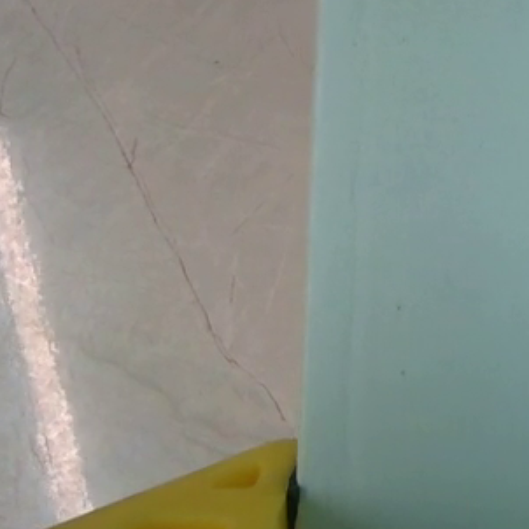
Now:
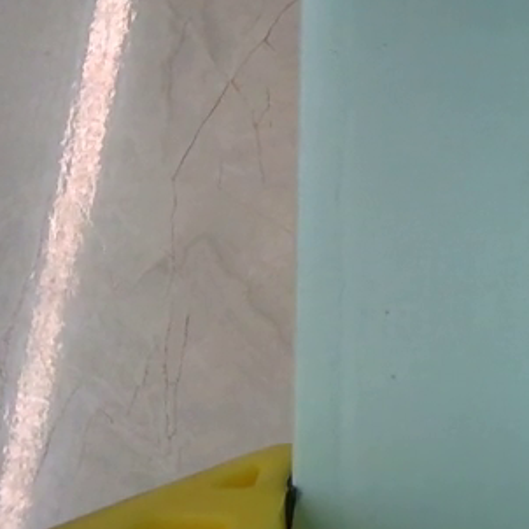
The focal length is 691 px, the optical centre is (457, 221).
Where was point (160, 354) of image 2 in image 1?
[23, 439]
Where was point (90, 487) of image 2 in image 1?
out of view
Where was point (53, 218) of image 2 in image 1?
out of view
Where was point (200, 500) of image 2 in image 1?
on the gripper
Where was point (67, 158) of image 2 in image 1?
out of view
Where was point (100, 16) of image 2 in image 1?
out of view
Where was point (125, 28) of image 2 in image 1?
out of view
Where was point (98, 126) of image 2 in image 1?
out of view
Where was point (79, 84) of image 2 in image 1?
out of view
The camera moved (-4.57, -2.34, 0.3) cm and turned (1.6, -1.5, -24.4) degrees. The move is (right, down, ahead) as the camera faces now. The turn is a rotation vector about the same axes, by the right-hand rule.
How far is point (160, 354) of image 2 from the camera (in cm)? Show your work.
Match in image 1: (23, 439)
Lens distortion: too large to triangulate
Estimated depth ≈ 17.5 cm
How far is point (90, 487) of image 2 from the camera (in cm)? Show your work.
Match in image 1: out of view, so can't triangulate
Estimated depth ≈ 16.9 cm
